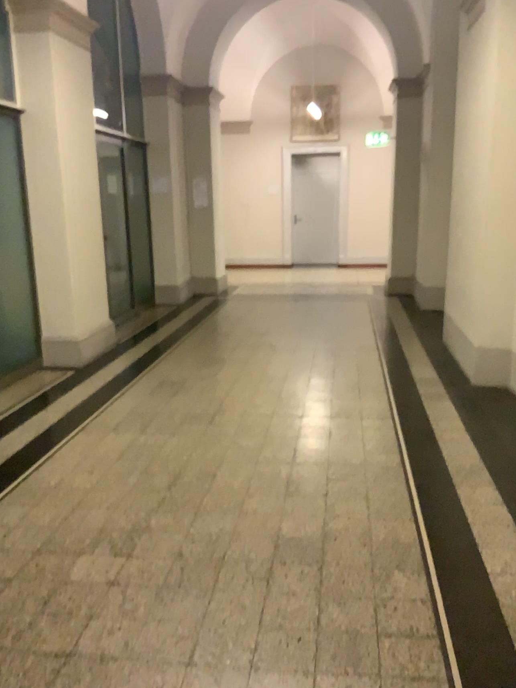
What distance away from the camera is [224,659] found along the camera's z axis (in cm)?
205

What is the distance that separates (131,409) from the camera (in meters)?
4.53

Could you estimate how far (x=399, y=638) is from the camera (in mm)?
2128

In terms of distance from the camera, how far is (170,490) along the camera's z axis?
10.7 feet

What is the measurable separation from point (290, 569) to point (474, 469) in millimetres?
1352

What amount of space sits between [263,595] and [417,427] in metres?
1.99

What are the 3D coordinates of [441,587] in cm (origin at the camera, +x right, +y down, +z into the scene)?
(68, 91, 239)

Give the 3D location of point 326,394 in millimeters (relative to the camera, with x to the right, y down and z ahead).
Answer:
(507, 374, 4739)

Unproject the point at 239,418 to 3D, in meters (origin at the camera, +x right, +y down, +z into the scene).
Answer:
(-0.12, 0.50, 4.30)

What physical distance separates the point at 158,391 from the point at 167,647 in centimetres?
290

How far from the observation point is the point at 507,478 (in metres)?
3.27

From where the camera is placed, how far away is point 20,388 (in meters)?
4.94

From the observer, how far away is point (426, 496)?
315 cm

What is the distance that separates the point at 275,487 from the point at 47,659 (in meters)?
1.45

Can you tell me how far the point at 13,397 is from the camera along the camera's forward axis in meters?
4.78

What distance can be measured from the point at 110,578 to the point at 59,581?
196mm

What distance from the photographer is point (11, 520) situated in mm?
2991

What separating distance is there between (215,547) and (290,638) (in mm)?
662
